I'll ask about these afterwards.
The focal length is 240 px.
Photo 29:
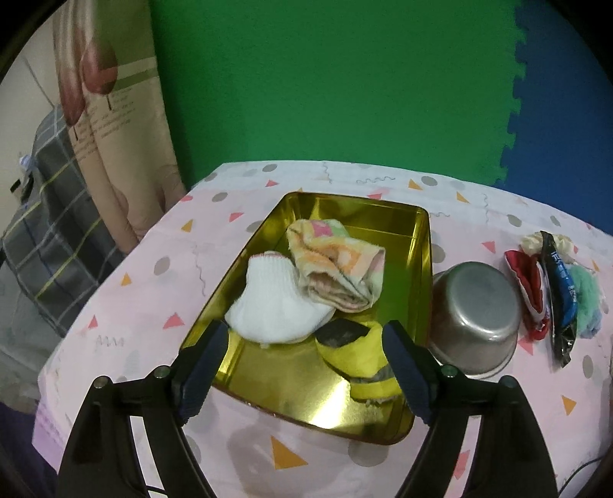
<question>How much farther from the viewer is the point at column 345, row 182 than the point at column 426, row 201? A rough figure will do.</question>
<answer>0.06 meters.</answer>
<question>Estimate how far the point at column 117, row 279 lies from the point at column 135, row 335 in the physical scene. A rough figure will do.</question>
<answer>0.13 meters.</answer>
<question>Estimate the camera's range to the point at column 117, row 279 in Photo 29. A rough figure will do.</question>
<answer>0.29 meters.</answer>
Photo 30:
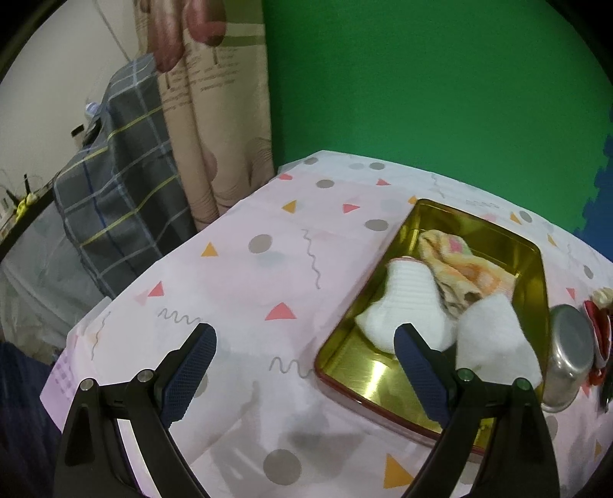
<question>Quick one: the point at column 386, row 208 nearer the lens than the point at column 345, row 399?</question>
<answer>No.</answer>
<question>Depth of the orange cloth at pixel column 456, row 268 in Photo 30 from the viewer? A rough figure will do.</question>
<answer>0.19 meters.</answer>
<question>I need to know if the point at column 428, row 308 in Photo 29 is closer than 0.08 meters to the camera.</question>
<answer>No.</answer>
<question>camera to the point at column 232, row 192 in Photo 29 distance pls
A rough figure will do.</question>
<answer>0.42 meters.</answer>
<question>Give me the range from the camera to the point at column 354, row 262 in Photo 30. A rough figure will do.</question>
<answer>0.26 meters.</answer>
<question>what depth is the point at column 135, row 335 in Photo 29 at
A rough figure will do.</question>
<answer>0.22 meters.</answer>
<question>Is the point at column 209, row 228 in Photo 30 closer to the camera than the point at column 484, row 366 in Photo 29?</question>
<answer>No.</answer>
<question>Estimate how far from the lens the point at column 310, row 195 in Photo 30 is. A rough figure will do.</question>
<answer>0.37 meters.</answer>
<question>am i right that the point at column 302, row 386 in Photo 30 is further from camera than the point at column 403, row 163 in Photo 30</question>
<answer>No.</answer>
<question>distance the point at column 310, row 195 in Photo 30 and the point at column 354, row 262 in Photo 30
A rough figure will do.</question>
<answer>0.16 meters.</answer>
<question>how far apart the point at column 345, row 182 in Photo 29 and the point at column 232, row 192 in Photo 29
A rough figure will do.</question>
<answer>0.21 meters.</answer>
